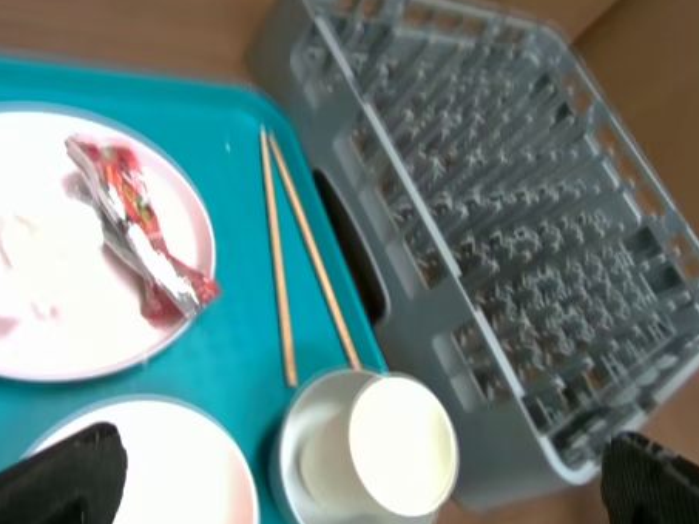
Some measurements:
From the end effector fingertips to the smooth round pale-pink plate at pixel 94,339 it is 265 millimetres.
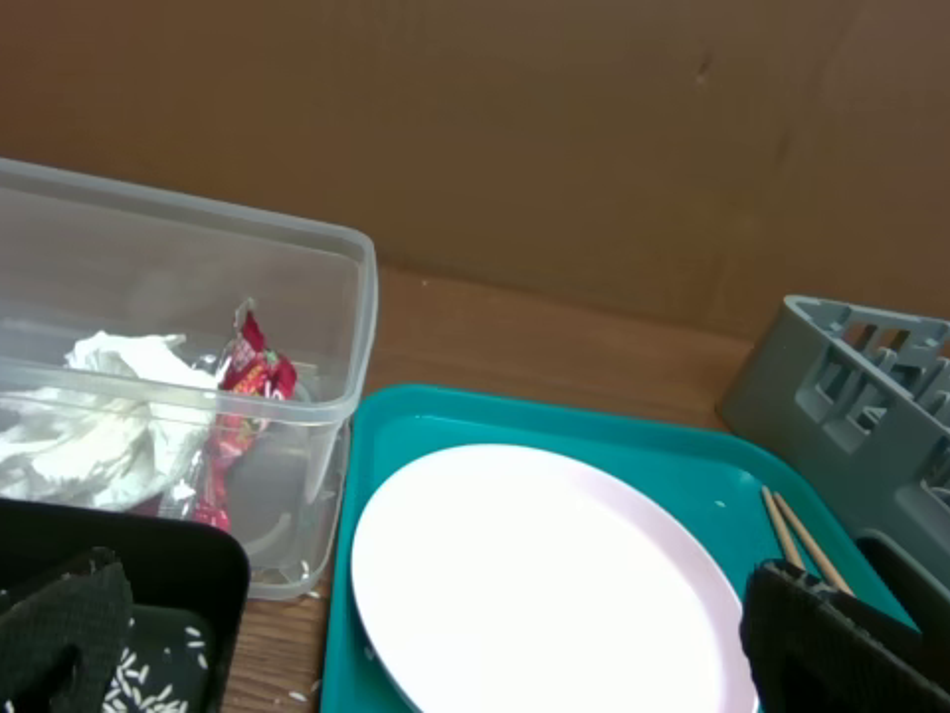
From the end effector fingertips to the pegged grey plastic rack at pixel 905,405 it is 386 millimetres.
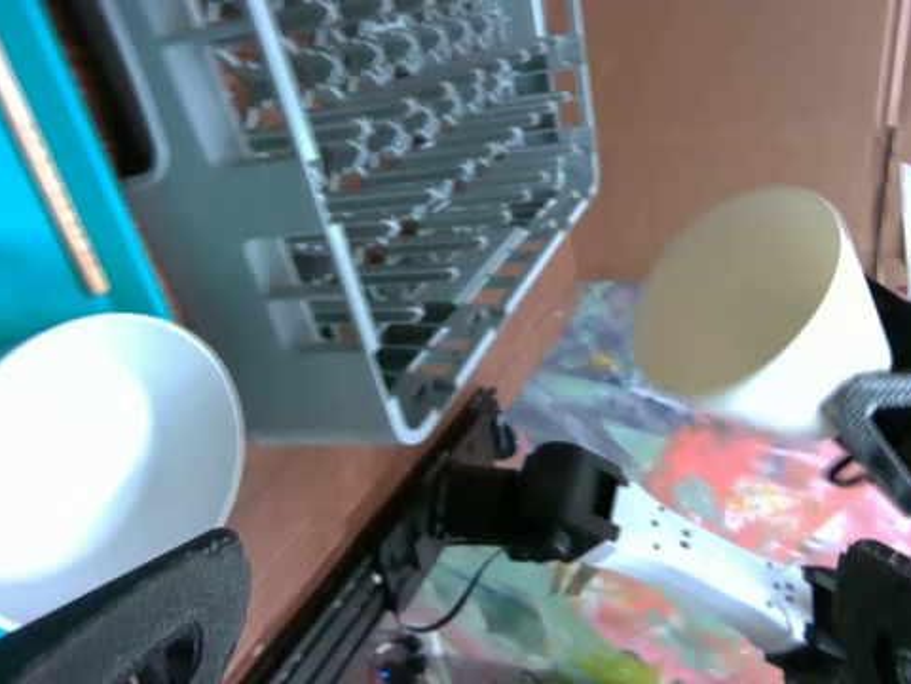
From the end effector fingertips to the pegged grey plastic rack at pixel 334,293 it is 229 millimetres.
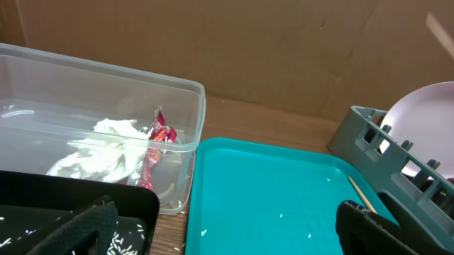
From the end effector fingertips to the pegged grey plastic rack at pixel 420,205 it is 361 millimetres.
